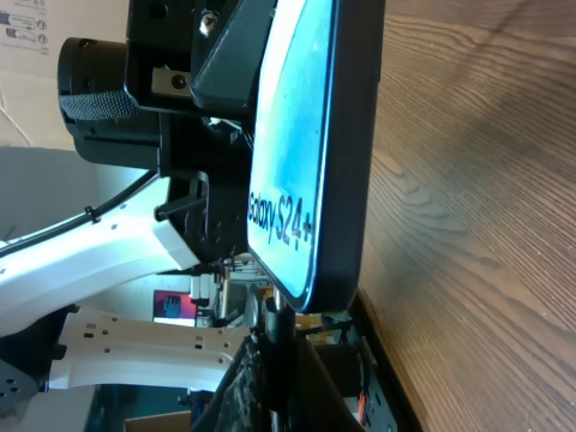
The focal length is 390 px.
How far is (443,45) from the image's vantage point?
386 millimetres

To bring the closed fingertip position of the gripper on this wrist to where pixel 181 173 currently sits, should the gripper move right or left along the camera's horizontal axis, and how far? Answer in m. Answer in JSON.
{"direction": "left", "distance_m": 0.066}

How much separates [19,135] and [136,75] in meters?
0.772

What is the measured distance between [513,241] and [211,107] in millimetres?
254

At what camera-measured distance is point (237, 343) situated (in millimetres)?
421

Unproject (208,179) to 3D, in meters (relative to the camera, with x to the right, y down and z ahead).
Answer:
(-0.050, -0.023, 0.244)

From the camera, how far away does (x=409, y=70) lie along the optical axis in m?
0.446

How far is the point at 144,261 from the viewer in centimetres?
28.5

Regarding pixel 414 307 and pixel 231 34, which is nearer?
pixel 231 34

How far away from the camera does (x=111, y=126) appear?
0.721ft

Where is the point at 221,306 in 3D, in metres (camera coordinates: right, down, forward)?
(-0.423, 0.576, 2.482)

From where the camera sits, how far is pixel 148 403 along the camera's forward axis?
3692 mm

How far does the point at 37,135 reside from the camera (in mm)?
764

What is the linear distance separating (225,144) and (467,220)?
0.737 feet

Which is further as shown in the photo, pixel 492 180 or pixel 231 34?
pixel 492 180

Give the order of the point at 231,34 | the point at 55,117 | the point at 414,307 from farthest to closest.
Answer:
the point at 55,117 → the point at 414,307 → the point at 231,34

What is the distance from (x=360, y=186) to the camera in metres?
0.059

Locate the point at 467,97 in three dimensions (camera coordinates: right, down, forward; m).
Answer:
(0.163, -0.107, 0.349)

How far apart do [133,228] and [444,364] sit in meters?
0.300

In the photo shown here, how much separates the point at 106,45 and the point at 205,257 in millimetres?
147

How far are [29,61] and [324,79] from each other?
2.796 ft

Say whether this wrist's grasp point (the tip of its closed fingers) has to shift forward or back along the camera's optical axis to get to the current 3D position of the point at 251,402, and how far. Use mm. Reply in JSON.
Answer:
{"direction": "back", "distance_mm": 33}

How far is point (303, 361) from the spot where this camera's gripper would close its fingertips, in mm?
18

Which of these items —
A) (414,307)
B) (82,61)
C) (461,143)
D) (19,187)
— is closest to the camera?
(82,61)

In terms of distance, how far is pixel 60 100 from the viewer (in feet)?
0.678

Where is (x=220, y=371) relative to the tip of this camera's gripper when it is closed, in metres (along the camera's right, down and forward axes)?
(-0.070, 0.127, 0.308)

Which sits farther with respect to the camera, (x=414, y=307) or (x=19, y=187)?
(x=19, y=187)
